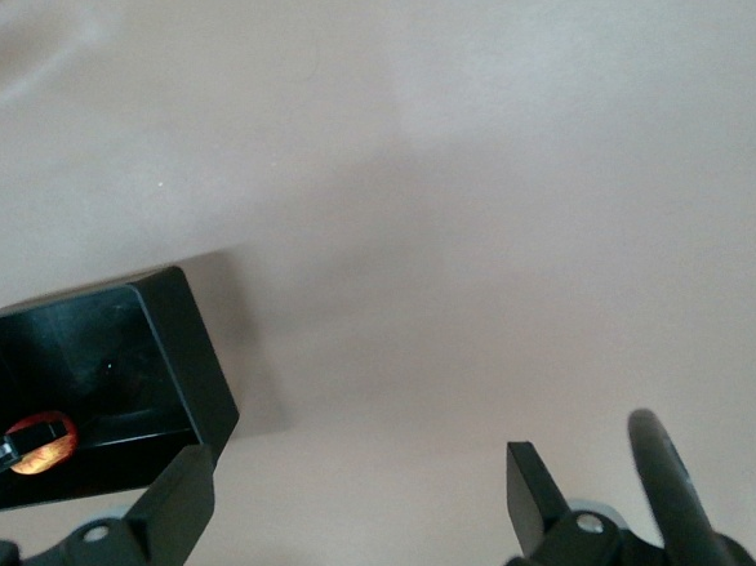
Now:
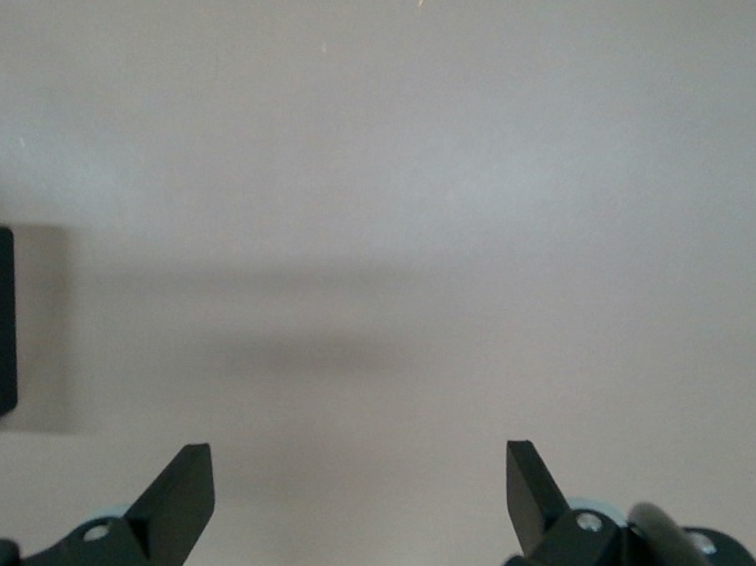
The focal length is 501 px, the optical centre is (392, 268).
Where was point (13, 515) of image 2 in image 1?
[267, 500]
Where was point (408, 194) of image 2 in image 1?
[552, 113]
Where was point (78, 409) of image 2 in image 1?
[290, 405]
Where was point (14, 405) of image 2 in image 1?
[238, 418]
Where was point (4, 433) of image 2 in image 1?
[236, 439]
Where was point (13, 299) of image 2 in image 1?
[203, 327]
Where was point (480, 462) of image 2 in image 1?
[688, 359]
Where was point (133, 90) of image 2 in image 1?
[243, 98]
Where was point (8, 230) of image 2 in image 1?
[177, 267]
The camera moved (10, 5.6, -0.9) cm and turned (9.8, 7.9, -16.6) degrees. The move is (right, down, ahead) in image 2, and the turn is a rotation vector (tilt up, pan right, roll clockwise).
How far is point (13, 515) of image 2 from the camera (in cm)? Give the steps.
Match in image 1: (267, 500)
Lens distortion: small
Corrected for the turn = (267, 500) rotated by (-9.8, -7.9, 16.6) degrees = (89, 565)
Parallax in x = 89 - 13 = 76 px
Pixels from centre = 89 - 392 = -303 px
Depth = (focal length * move right - pixels from centre * move ahead) / parallax = (501 * 10 - (-303) * (-0.9)) / 76 = (5010 - 272.7) / 76 = 4737.3 / 76 = 62.3 cm
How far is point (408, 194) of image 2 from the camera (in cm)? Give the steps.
Match in image 1: (552, 113)
Lens distortion: small
Corrected for the turn = (552, 113) rotated by (-9.8, -7.9, 16.6) degrees = (499, 244)
Parallax in x = 499 - 408 = 91 px
Pixels from centre = 499 - 392 = 107 px
Depth = (focal length * move right - pixels from centre * move ahead) / parallax = (501 * 10 - 107 * (-0.9)) / 91 = (5010 - (-96.3)) / 91 = 5106.3 / 91 = 56.1 cm
